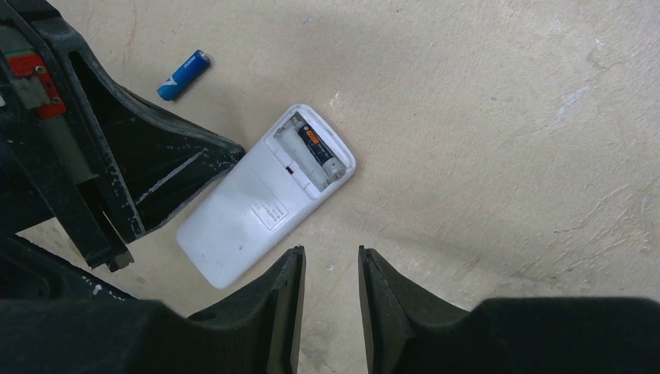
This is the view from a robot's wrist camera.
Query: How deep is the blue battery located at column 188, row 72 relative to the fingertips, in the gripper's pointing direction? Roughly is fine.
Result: Estimated 13 centimeters.
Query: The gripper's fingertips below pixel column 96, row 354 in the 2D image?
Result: No.
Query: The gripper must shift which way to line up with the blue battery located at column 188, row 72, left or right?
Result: I'm going with left.
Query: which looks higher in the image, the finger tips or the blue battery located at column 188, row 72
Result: In the image, the blue battery located at column 188, row 72 appears higher than the finger tips.
